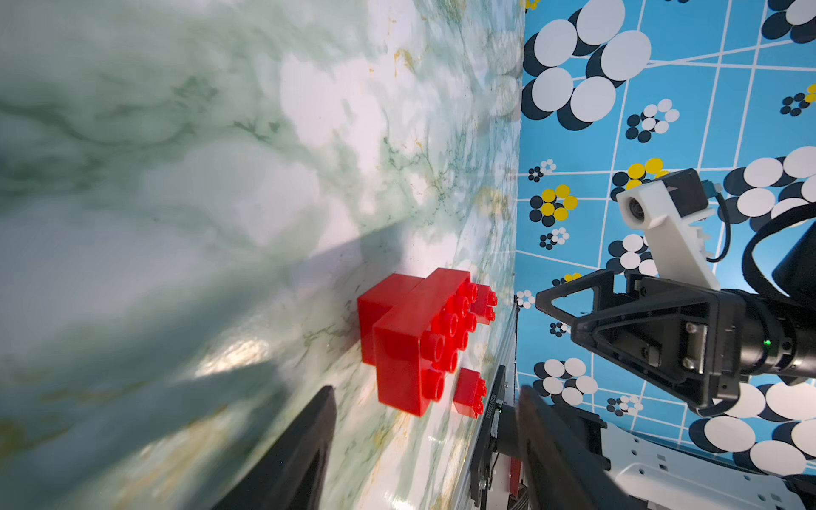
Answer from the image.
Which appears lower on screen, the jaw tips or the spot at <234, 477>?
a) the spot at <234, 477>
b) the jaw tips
a
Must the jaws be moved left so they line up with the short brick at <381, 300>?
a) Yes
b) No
a
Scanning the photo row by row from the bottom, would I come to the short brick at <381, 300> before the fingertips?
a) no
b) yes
a
